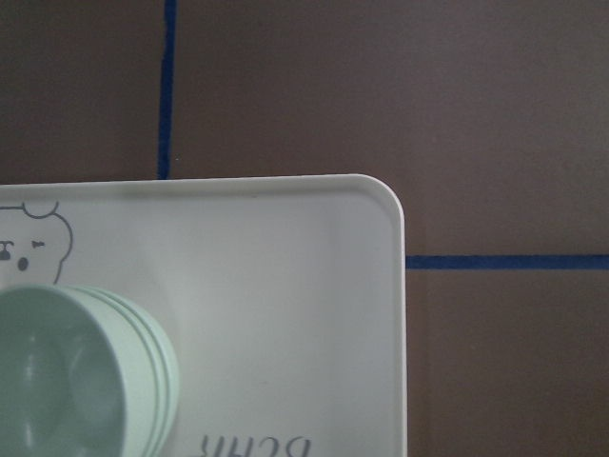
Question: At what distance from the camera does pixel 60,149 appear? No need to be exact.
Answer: about 35 centimeters

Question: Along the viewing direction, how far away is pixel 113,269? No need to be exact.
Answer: about 33 centimeters

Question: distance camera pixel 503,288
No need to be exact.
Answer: about 30 centimeters

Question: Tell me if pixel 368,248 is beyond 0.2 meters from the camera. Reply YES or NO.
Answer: YES

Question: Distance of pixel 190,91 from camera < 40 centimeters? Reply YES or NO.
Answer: YES

